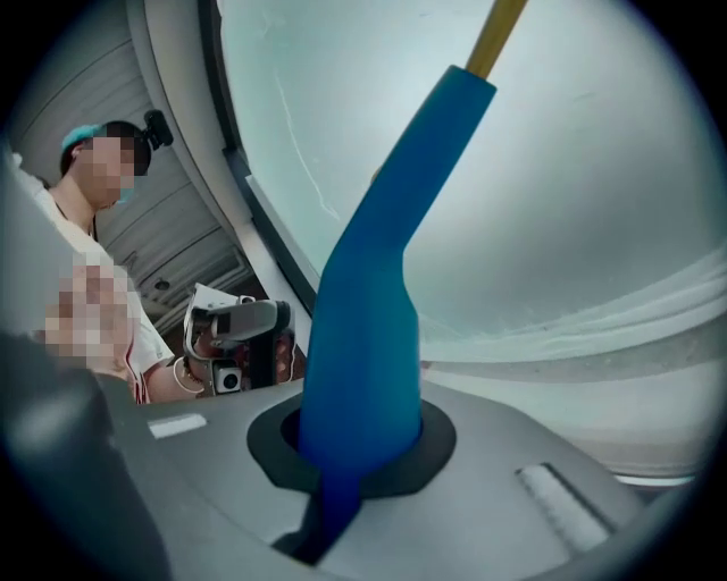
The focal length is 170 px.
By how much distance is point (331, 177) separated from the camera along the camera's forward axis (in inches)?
19.65

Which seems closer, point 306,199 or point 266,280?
point 306,199

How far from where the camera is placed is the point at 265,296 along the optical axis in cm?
256.3

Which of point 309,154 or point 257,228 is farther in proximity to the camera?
point 257,228

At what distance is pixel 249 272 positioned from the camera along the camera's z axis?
2422mm

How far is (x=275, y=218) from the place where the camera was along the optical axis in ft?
2.672

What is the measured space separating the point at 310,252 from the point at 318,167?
382 mm

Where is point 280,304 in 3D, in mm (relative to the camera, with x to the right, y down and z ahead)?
(-69, 17, 136)

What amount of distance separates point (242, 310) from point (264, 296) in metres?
2.839

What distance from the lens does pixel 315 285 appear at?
0.750m

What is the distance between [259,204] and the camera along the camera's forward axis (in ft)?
2.718

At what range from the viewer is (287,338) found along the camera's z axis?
0.178 m

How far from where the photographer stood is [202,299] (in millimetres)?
170

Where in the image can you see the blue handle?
(369, 306)

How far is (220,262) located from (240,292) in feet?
1.886

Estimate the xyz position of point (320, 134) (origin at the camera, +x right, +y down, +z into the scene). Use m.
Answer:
(-0.125, -0.471, 0.424)

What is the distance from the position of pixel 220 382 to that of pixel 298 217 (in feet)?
2.359

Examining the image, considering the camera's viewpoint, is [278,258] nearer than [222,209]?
Yes
